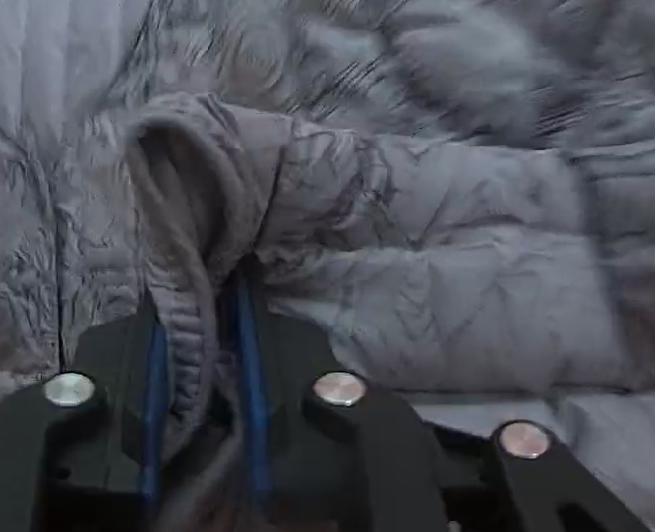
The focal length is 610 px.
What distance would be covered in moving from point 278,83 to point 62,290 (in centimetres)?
13.1

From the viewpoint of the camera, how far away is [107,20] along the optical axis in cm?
25.0

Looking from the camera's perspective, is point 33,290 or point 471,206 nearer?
point 471,206

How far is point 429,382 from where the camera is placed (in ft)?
0.460

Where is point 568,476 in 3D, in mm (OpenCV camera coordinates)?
(31, 28, 70)

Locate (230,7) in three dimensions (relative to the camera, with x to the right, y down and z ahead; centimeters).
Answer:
(-3.5, -9.7, 21.0)

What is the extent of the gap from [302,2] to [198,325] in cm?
13.7

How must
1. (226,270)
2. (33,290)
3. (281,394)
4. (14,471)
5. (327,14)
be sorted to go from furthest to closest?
(33,290)
(327,14)
(226,270)
(281,394)
(14,471)

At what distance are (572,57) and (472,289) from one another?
7.8 cm

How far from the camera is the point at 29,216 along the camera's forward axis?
0.259 m

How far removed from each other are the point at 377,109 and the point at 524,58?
4.9 centimetres

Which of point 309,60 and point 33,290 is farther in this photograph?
point 33,290

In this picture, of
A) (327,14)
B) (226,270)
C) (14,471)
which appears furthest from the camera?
(327,14)

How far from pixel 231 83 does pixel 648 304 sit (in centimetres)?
15.7

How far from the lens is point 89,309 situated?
237mm

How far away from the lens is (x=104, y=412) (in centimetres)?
7.7

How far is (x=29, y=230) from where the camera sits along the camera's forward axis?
0.845ft

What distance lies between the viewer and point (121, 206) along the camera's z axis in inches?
9.20

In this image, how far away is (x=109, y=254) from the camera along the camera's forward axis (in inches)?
9.21

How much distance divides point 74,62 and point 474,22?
18.9 cm

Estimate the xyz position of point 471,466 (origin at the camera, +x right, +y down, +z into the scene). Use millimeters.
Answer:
(20, 27, 77)

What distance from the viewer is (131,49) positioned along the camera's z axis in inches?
9.47

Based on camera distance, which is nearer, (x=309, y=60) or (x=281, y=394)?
(x=281, y=394)
